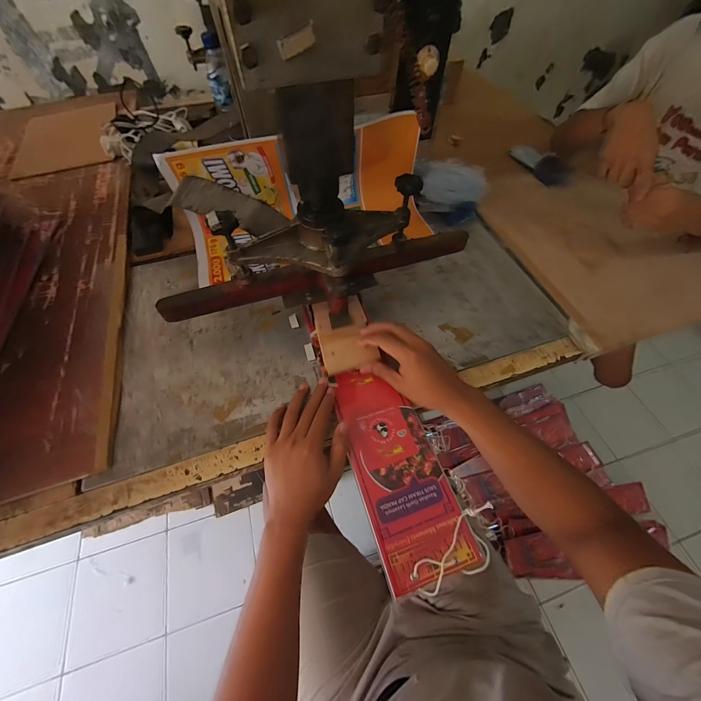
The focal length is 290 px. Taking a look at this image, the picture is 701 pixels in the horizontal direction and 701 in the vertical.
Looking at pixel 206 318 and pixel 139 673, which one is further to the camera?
pixel 139 673

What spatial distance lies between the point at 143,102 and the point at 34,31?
333mm

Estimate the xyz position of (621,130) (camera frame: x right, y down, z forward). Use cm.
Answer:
(47.4, -38.6, 51.4)

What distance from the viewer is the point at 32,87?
3.827 feet

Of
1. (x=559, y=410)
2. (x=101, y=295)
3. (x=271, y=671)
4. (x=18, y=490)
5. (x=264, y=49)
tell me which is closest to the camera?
(x=264, y=49)

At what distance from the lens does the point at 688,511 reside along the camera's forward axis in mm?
1340

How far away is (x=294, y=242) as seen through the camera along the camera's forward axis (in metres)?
0.39

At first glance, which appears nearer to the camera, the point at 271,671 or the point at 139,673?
the point at 271,671

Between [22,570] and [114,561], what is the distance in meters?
0.50

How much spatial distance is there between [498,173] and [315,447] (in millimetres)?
851

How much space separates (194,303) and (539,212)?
749 mm

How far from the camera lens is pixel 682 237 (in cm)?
59.0

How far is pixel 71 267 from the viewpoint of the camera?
1.812 feet

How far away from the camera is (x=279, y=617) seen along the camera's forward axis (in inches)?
13.09

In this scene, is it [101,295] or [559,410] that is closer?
[101,295]

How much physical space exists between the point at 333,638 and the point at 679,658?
422 millimetres

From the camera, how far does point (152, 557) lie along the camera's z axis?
3.566ft

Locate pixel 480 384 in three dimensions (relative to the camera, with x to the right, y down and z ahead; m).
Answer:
(0.199, 0.052, 0.449)

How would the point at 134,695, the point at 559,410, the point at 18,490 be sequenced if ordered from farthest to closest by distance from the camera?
the point at 559,410 → the point at 134,695 → the point at 18,490

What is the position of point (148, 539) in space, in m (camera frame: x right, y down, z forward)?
(-0.765, 0.718, 1.115)

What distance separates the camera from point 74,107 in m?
0.92

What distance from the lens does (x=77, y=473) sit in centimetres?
36.9

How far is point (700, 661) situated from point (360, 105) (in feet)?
2.56
